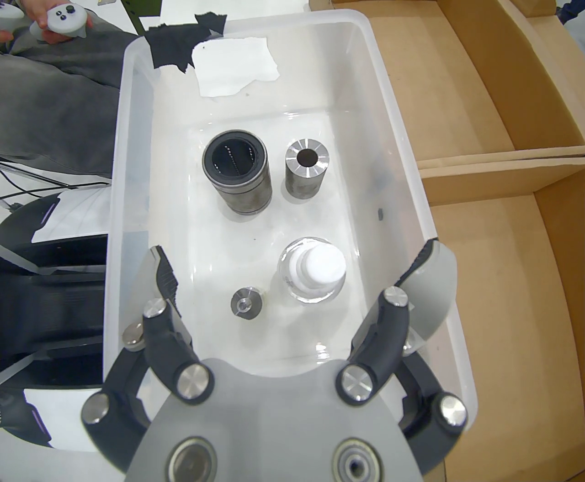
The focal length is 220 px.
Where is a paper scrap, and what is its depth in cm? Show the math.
Pixel: (232, 63)
Edge pixels: (195, 74), (270, 54)
Size in the image = √((270 − 195)² + (74 − 54)²) = 78 px
Physical size ≈ 7.2 cm
Depth = focal length × physical size ÷ size in the image = 220 × 7.2 ÷ 78 = 20.3 cm
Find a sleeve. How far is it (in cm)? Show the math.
Pixel: (305, 172)
Edge pixels: (285, 168), (327, 168)
Size in the image = 327 − 285 = 42 px
Physical size ≈ 3.6 cm
Depth = focal length × physical size ÷ size in the image = 220 × 3.6 ÷ 42 = 18.9 cm
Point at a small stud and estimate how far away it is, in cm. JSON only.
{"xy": [247, 303], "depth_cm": 16.6}
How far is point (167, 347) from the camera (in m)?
0.070
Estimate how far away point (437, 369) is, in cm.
12.5
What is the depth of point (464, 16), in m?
0.264
